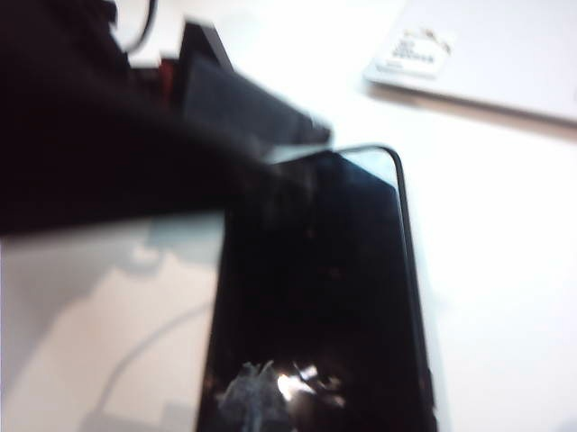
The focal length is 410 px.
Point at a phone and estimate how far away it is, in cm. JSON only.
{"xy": [317, 346], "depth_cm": 14.7}
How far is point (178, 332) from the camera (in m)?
0.18
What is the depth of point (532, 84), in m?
0.17
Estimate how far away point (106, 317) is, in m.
0.19
